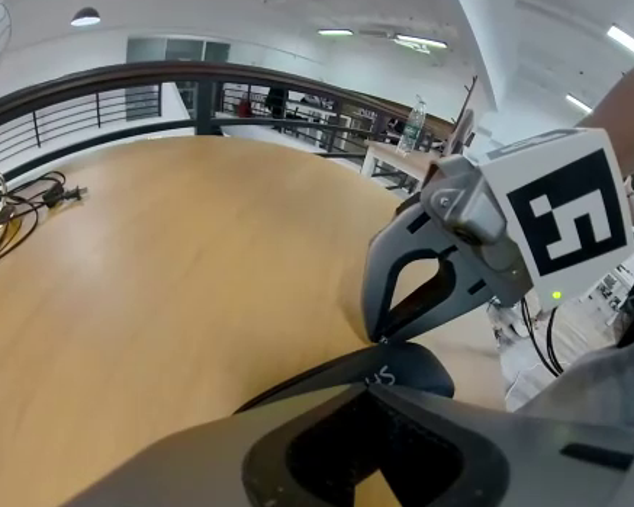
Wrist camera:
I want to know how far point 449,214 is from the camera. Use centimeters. roughly 11.2 cm
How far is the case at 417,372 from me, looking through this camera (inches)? roughly 4.8 in
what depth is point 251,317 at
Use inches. roughly 7.7 in
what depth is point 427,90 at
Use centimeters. roughly 405.2 cm
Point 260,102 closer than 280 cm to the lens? nope
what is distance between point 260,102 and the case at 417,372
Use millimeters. roughly 4905 mm
